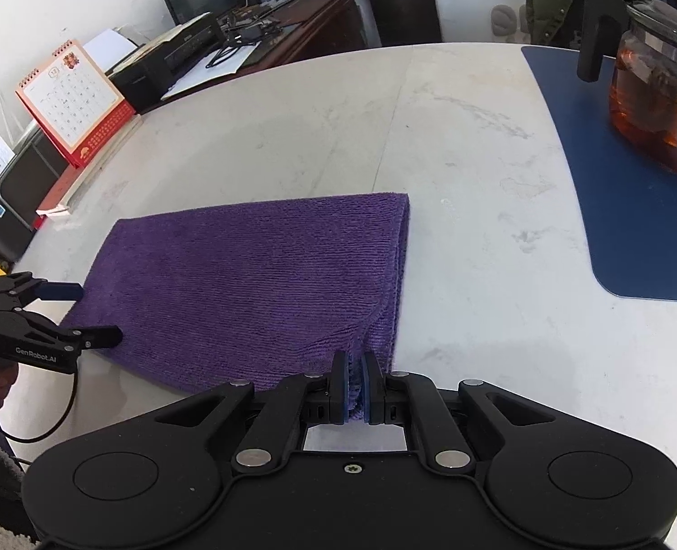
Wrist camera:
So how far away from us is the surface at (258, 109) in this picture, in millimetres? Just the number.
399

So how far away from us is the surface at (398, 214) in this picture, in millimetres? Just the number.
210

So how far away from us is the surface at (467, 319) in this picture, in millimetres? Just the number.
174

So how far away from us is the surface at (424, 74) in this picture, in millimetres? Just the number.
335

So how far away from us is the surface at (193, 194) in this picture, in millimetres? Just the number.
330

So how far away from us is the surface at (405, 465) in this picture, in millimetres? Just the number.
55

